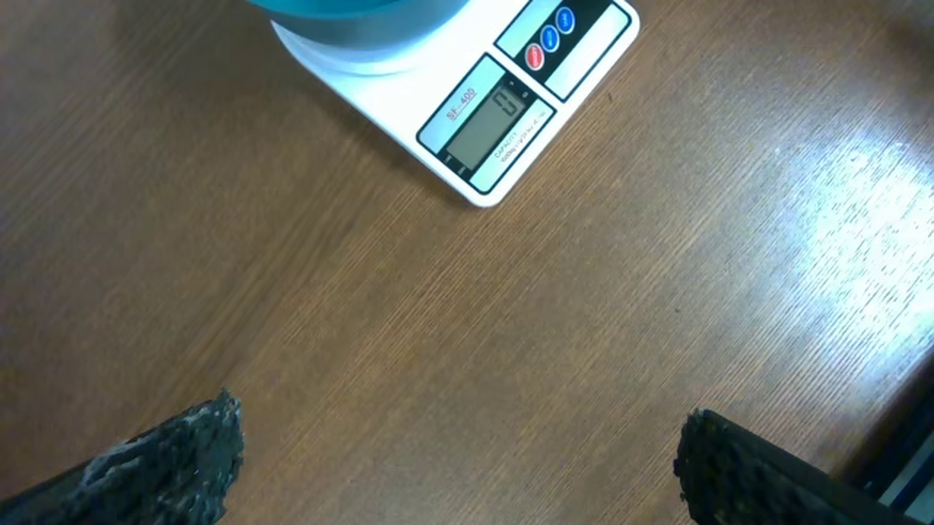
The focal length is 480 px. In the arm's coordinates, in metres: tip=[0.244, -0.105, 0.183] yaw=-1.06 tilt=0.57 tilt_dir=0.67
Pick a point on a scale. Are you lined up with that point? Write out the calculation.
Scale: at (472, 92)
Where the gripper would land: (496, 352)
Gap right in the image ≈ -0.014 m
Gap up in the image ≈ 0.155 m
Image right, in the arm's axes = (cos(yaw), sin(yaw)) = (cos(-1.06), sin(-1.06)) = (0.489, -0.872)
Image up, in the arm's axes = (-sin(yaw), cos(yaw)) = (0.872, 0.489)
Move = gap right · image right + gap up · image up = -0.014 · (0.489, -0.872) + 0.155 · (0.872, 0.489) = (0.128, 0.088) m
New position = tip + move = (0.244, -0.105) + (0.128, 0.088) = (0.372, -0.017) m
Length of the move = √(0.128² + 0.088²) = 0.155 m
Lined up (within 0.02 m)? 0.155 ≥ 0.02, so no
